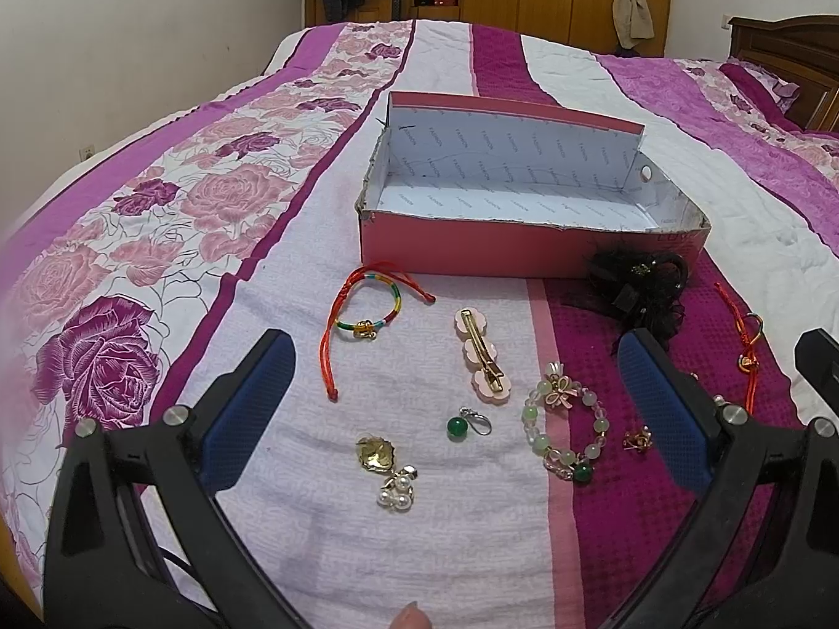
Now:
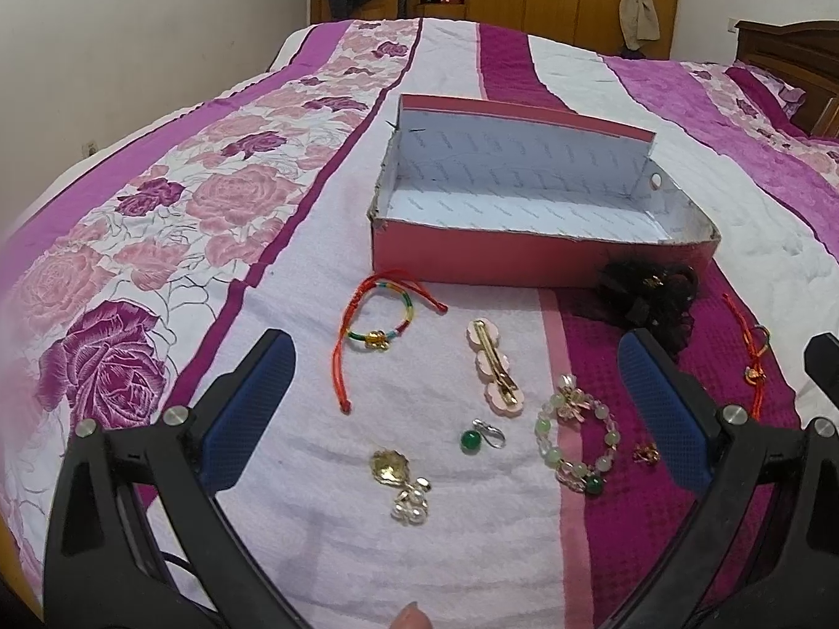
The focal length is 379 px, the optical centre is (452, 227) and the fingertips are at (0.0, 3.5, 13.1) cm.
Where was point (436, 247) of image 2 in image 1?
[424, 238]
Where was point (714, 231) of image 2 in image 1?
[704, 220]
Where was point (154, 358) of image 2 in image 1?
[148, 351]
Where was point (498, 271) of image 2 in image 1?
[485, 261]
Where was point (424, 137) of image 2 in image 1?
[414, 134]
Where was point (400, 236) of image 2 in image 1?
[388, 227]
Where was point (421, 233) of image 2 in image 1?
[409, 224]
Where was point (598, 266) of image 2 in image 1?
[586, 255]
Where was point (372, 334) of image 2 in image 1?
[360, 323]
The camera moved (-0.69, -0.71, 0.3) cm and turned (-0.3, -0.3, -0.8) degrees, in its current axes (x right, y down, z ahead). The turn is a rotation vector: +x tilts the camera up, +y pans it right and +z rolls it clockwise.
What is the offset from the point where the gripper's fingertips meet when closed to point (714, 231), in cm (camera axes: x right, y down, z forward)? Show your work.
Match in image 1: (704, 220)
Lens distortion: too large to triangulate
Estimated depth ~ 25.8 cm
Right of the camera ~ 21.6 cm
Down from the camera ~ 0.3 cm
From the fingertips = (right, down, depth) - fingertips = (21.6, 0.3, 25.8) - (0.0, 3.5, 13.1) = (21.6, -3.2, 12.7) cm
If I closed now, would that point be between the fingertips? no
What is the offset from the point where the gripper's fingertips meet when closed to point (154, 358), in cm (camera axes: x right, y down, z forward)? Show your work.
Match in image 1: (148, 351)
Lens distortion: too large to triangulate
Estimated depth ~ 16.5 cm
Right of the camera ~ -17.9 cm
Down from the camera ~ 7.9 cm
From the fingertips = (right, down, depth) - fingertips = (-17.9, 7.9, 16.5) - (0.0, 3.5, 13.1) = (-17.9, 4.4, 3.4) cm
If I closed now, would that point be between the fingertips? no
